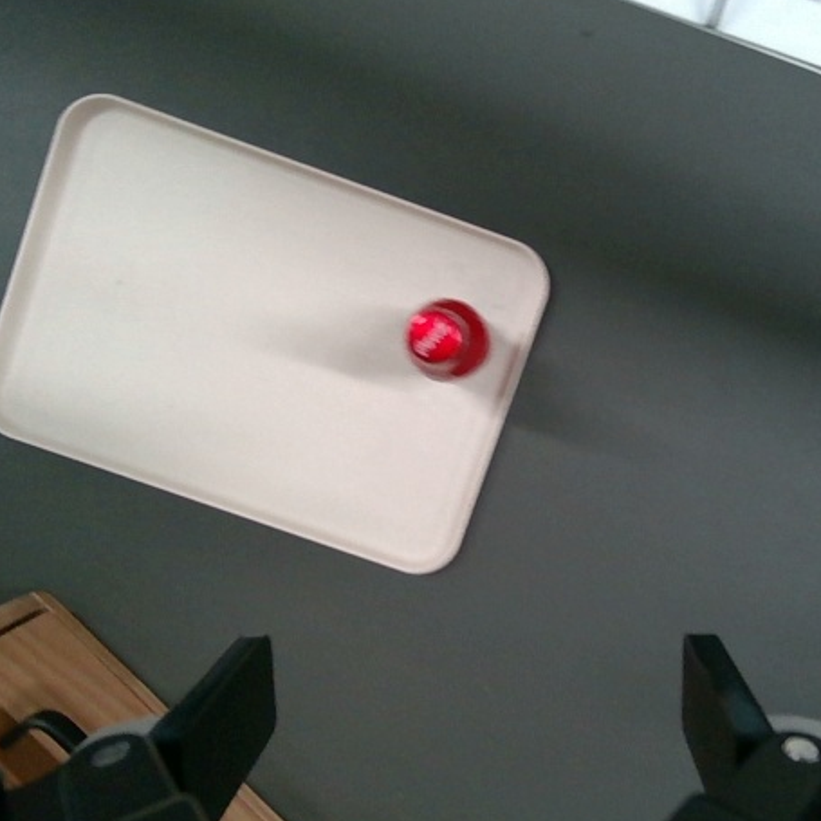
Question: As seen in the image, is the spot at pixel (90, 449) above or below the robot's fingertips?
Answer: above

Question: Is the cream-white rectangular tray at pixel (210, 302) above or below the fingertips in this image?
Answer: above

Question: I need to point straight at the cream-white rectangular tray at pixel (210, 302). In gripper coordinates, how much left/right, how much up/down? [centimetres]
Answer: left by 21.9 centimetres, then up by 8.7 centimetres

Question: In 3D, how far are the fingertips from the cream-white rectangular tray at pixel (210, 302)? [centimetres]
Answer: 44.5 centimetres

